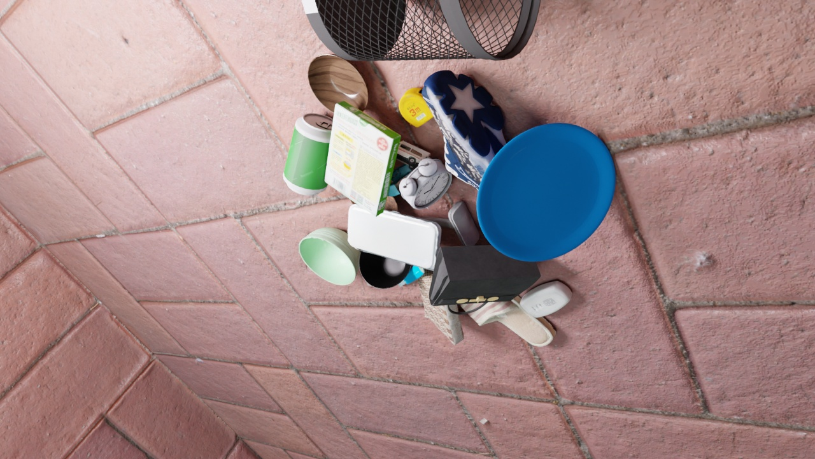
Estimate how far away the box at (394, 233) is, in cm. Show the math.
Opposite edges: (347, 222), (439, 247)
True span parallel to the image plane ≈ 18.9 cm
Span in pixels = √((439 - 347)² + (247 - 222)²) = 95 px
Focal length ≈ 580 px
Distance = focal length × true span / span in pixels = 580 × 18.9 / 95 = 115.4 cm
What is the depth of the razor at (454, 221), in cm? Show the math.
Opposite edges: (453, 204), (475, 244)
True span parallel to the image plane ≈ 9.0 cm
Span in pixels = √((475 - 453)² + (244 - 204)²) = 46 px
Distance = focal length × true span / span in pixels = 580 × 9.0 / 46 = 113.5 cm
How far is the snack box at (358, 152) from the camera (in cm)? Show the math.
Opposite edges: (341, 101), (376, 215)
True span parallel to the image plane ≈ 21.0 cm
Span in pixels = √((376 - 341)² + (215 - 101)²) = 119 px
Distance = focal length × true span / span in pixels = 580 × 21.0 / 119 = 102.4 cm
